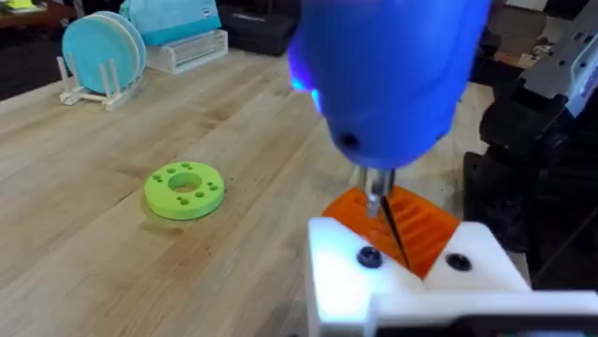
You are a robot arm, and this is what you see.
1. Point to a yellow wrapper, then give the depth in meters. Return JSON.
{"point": null, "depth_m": null}
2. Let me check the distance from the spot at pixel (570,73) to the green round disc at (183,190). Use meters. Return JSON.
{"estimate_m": 0.441}
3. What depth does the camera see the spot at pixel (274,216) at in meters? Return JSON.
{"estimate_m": 0.398}
